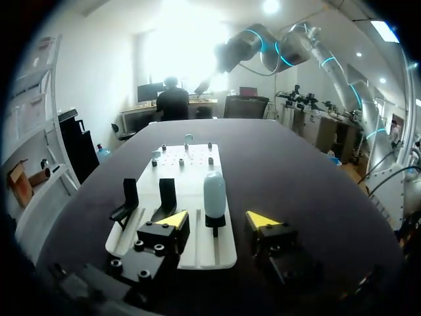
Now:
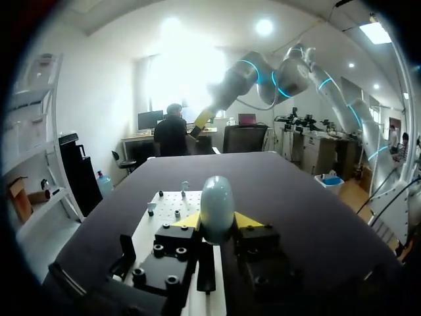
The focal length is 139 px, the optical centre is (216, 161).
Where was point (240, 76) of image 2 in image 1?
[244, 42]
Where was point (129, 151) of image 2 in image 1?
[128, 123]
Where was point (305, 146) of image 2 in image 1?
[305, 123]
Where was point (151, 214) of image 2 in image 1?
[155, 164]
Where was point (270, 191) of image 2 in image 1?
[270, 149]
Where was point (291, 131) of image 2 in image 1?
[292, 108]
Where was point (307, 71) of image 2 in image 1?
[310, 46]
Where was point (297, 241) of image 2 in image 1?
[298, 192]
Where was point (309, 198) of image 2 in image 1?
[308, 159]
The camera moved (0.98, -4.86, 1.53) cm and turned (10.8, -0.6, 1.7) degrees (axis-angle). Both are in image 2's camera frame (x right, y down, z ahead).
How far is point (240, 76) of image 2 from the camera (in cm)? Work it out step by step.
Same point in image 1: (244, 42)
Lens distortion: too large to triangulate
Depth ≈ 32.3 cm
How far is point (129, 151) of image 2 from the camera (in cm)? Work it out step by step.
Same point in image 1: (128, 123)
Lens distortion: too large to triangulate
Depth ≈ 215.4 cm
